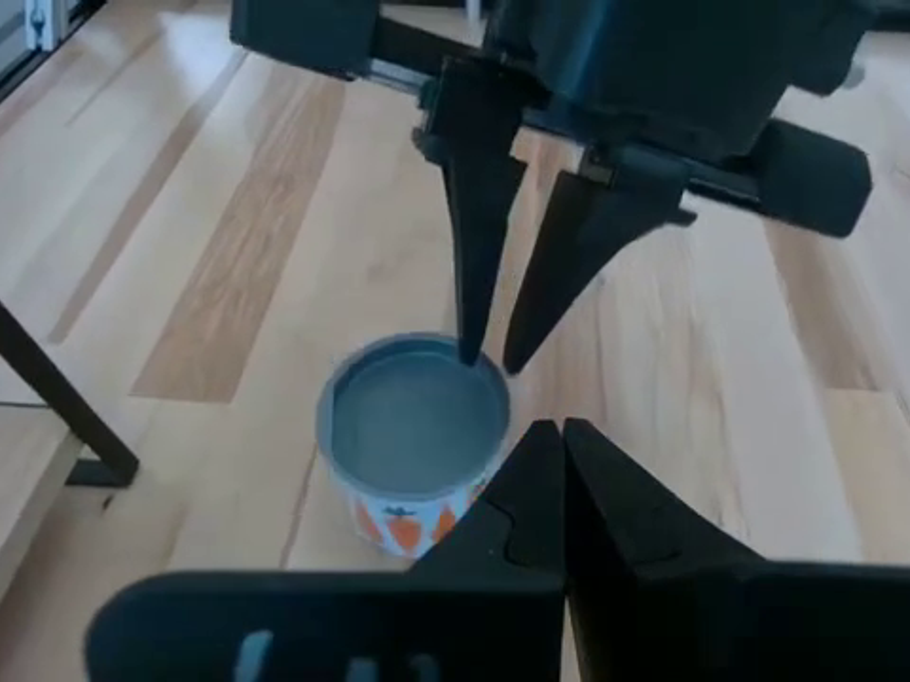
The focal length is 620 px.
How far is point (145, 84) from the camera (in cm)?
42.9
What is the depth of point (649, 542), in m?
0.063
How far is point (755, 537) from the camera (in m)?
0.237
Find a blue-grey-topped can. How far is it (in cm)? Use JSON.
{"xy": [412, 408], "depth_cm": 20.8}
